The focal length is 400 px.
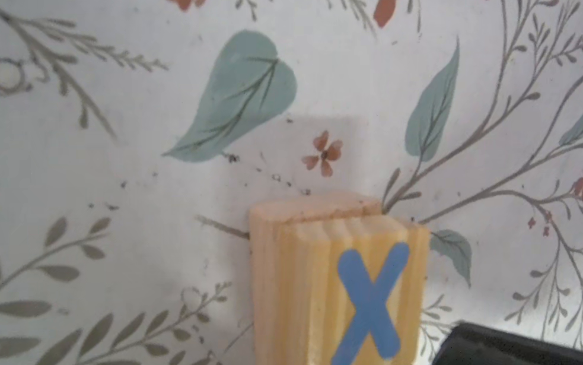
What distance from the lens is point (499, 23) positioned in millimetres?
130

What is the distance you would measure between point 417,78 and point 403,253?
0.054m

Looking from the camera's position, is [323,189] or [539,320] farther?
[539,320]

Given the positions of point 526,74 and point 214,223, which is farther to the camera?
point 526,74

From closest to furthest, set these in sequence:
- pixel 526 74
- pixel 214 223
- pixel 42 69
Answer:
pixel 42 69, pixel 214 223, pixel 526 74

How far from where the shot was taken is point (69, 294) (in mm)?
78

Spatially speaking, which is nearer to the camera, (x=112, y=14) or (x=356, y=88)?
(x=112, y=14)

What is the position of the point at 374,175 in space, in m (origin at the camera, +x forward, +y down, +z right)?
(0.114, -0.001, 0.022)

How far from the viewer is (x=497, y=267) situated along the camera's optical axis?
14.8cm

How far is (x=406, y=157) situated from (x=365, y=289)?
5.2cm

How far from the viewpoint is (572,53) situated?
15.0 centimetres

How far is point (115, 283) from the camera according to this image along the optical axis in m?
0.083

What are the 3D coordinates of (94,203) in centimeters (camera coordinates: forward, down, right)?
(7.9, 0.4, -4.1)

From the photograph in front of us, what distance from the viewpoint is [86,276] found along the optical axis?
0.080 metres

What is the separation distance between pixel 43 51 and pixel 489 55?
0.396ft

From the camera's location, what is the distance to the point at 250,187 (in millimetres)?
96

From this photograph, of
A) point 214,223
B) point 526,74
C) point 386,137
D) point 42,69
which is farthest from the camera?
point 526,74

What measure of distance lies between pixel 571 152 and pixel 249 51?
134 millimetres

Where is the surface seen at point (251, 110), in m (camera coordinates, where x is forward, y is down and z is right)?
(0.093, -0.015, -0.010)

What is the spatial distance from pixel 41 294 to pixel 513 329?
0.164 m

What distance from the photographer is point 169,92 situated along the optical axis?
0.084 metres

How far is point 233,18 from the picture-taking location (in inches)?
3.49
